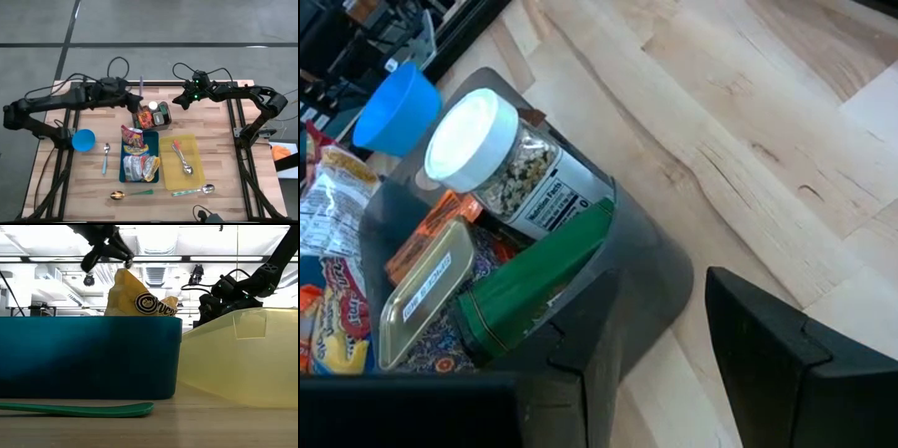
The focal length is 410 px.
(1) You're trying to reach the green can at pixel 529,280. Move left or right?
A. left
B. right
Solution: A.
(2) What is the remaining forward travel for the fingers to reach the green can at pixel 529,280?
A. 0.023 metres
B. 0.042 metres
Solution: B.
